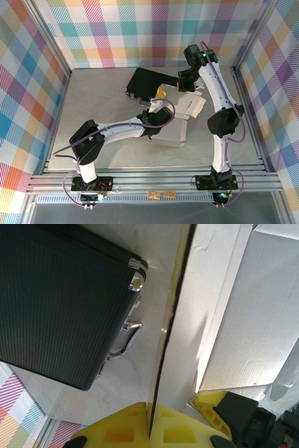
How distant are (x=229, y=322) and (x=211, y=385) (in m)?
0.083

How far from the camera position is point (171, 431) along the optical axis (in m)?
0.070

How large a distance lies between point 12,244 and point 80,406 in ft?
1.735

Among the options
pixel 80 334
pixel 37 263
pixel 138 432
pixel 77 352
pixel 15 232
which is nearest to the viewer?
pixel 138 432

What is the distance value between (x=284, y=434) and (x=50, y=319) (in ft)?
0.984

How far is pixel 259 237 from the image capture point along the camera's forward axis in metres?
0.199

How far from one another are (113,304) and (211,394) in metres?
0.160

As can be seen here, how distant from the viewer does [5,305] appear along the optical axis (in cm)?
26.8

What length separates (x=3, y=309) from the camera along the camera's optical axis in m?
0.274

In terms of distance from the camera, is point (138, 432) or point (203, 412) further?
point (203, 412)

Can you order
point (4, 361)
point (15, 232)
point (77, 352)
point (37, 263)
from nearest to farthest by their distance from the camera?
1. point (15, 232)
2. point (37, 263)
3. point (77, 352)
4. point (4, 361)

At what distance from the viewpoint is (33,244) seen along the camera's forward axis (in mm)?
203

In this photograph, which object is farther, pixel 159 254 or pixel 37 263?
pixel 159 254

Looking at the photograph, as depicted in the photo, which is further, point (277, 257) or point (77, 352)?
point (77, 352)

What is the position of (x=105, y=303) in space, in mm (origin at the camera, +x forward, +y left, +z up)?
(243, 54, 40)

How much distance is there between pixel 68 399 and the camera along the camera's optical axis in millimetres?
600

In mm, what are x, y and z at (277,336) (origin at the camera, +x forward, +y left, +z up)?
(239, -153, -1)

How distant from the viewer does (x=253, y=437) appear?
0.192 m

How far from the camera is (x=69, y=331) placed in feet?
0.941

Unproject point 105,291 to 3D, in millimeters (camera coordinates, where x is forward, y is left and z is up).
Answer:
(230, 51, 52)

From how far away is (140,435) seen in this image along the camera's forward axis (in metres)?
0.064

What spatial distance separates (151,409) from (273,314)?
220 mm

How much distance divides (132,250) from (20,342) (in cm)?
23.7
